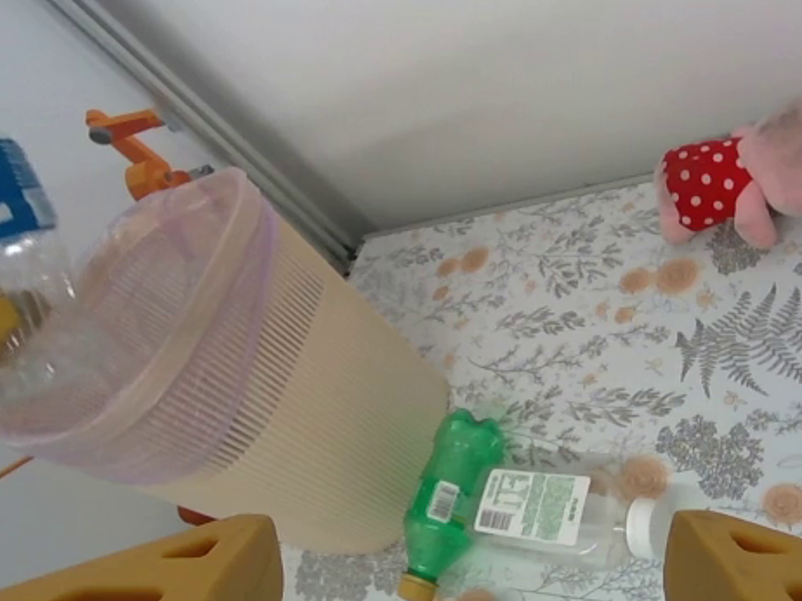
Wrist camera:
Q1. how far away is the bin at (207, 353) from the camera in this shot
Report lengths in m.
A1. Its depth is about 0.458 m.

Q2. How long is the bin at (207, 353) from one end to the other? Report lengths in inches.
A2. About 14.4 in, I think.

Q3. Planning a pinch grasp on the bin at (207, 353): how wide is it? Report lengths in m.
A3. 0.223 m

